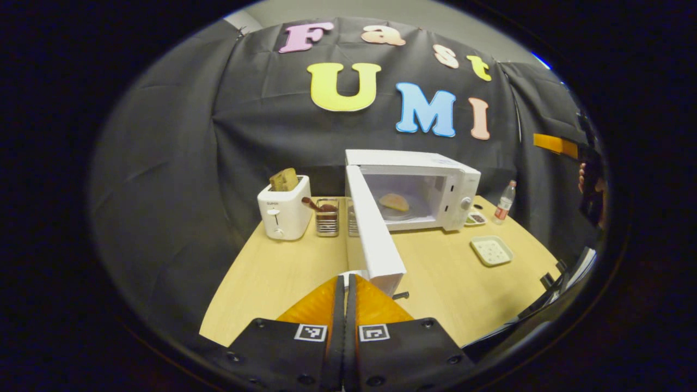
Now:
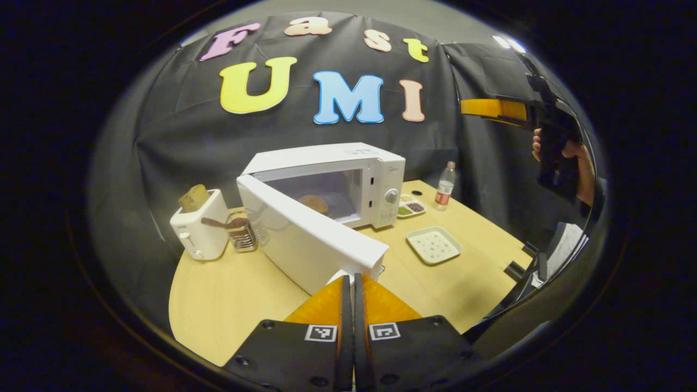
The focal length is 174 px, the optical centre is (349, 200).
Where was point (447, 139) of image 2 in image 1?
[507, 160]
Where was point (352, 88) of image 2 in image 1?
[429, 101]
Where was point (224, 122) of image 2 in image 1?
[313, 115]
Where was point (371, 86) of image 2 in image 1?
[446, 102]
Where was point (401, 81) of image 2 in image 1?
[470, 99]
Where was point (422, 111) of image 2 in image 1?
[488, 130]
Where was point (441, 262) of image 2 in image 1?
[496, 265]
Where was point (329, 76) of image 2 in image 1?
[409, 88]
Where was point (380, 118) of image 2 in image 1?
[452, 133]
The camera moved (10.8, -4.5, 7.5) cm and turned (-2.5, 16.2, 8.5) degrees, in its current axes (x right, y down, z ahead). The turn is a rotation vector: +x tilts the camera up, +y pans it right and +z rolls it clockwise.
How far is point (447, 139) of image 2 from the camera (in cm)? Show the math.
Same point in image 1: (507, 160)
Lens distortion: too large to triangulate
Depth by eye ≈ 96.6 cm
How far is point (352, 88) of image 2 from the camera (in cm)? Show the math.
Same point in image 1: (429, 101)
Lens distortion: too large to triangulate
Depth by eye ≈ 66.9 cm
